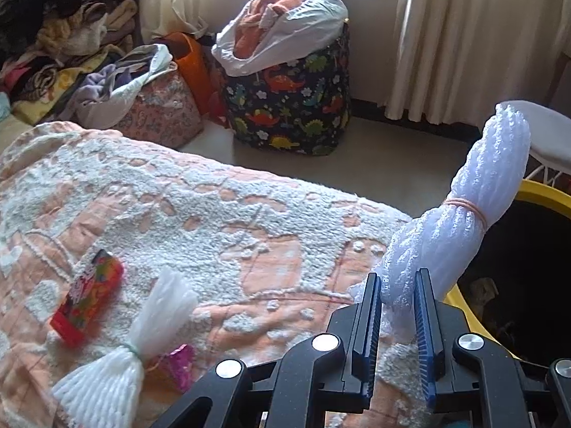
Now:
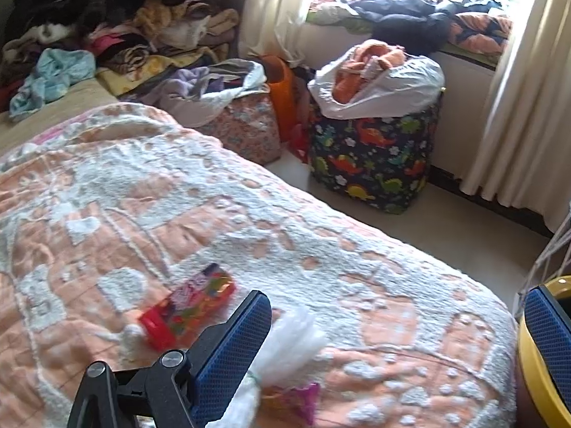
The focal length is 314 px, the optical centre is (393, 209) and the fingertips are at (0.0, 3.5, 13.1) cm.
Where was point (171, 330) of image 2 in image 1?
[73, 325]
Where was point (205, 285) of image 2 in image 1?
[93, 272]
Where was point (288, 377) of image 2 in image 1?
[169, 345]
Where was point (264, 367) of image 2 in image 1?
[139, 338]
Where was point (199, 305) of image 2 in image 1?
[91, 294]
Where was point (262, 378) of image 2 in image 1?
[141, 350]
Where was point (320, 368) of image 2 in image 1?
[201, 329]
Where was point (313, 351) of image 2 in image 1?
[183, 312]
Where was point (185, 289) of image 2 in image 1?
[79, 282]
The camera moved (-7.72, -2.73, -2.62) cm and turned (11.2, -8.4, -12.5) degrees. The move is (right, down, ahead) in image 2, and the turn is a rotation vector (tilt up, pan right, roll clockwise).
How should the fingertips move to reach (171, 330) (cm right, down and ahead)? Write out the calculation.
Match in image 1: (73, 325)
Lens distortion: too large to triangulate
Depth ~ 17.6 cm
Right of the camera ~ -16.4 cm
Down from the camera ~ 9.0 cm
Offset = (right, down, depth) - fingertips = (-16.4, 9.0, 17.6) - (0.0, 3.5, 13.1) = (-16.4, 5.5, 4.5) cm
If I closed now, would that point be between the fingertips? no
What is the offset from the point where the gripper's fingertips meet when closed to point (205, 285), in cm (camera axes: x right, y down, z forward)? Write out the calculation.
Match in image 1: (93, 272)
Lens distortion: too large to triangulate
Depth ~ 21.4 cm
Right of the camera ~ -15.2 cm
Down from the camera ~ 6.1 cm
Offset = (right, down, depth) - fingertips = (-15.2, 6.1, 21.4) - (0.0, 3.5, 13.1) = (-15.2, 2.6, 8.3) cm
If I closed now, would that point be between the fingertips? no
